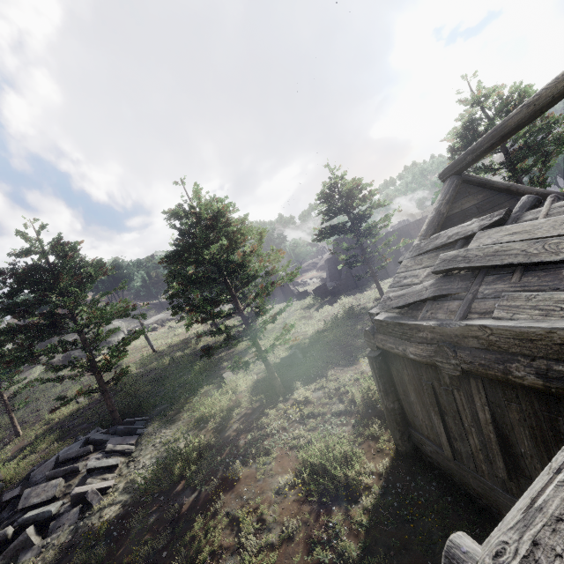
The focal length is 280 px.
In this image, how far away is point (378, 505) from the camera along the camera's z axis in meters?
6.00

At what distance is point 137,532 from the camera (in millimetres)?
7781

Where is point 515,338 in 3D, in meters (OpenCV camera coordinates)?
(2.90, 0.71, 3.50)

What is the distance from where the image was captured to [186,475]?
28.9ft

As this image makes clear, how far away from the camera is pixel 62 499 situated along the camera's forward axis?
10156 millimetres

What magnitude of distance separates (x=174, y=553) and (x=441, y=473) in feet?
21.0

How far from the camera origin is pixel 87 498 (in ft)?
31.2

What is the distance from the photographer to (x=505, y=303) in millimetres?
3867

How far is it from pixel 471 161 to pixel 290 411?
32.0 feet

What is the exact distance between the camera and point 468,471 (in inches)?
207

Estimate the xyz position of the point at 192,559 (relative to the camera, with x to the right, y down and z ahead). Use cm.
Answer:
(-204, 633, 645)

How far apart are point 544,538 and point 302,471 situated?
22.7 ft

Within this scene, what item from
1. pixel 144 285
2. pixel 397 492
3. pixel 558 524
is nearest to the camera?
pixel 558 524

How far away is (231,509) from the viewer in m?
7.17

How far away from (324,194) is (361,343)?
12075mm

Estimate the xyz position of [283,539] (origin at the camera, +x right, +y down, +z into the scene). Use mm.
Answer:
(28, 5459, 5973)

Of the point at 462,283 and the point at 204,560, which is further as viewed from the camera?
the point at 204,560

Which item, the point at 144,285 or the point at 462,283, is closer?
the point at 462,283

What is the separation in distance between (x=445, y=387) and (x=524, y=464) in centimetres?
138

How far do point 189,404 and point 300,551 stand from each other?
10268mm

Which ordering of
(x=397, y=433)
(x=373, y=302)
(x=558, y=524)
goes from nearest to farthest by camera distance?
(x=558, y=524) → (x=397, y=433) → (x=373, y=302)

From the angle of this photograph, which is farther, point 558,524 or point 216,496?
point 216,496

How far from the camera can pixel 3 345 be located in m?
12.9
